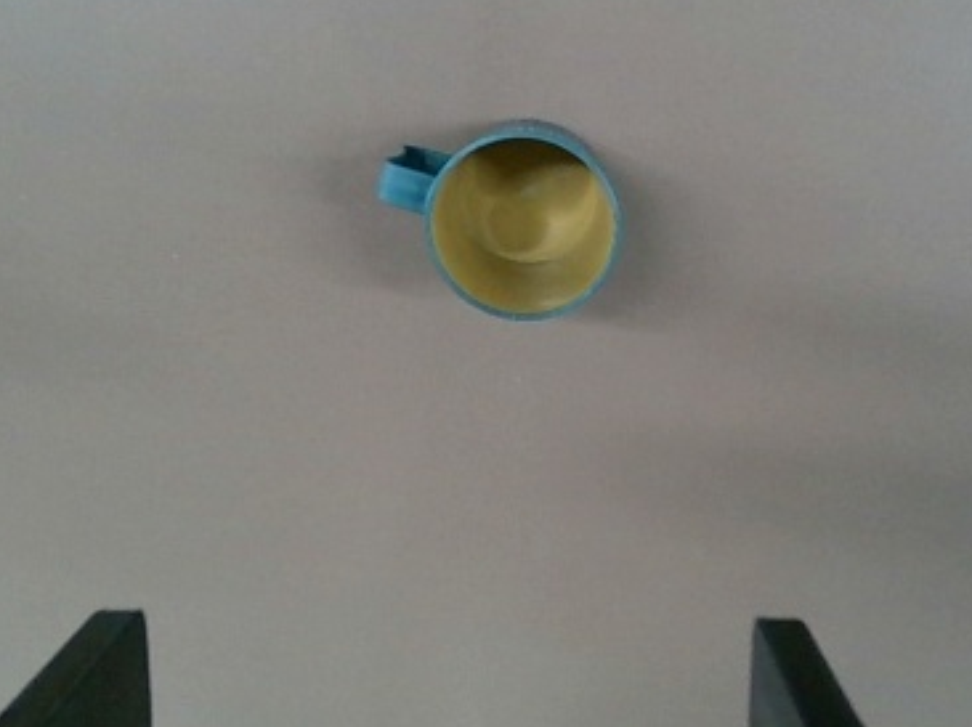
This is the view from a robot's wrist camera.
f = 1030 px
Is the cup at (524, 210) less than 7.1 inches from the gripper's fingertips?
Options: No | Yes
No
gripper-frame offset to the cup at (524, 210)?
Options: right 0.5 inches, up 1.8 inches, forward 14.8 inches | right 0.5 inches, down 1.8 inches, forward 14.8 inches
right 0.5 inches, up 1.8 inches, forward 14.8 inches
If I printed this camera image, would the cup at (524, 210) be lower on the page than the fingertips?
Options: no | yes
no
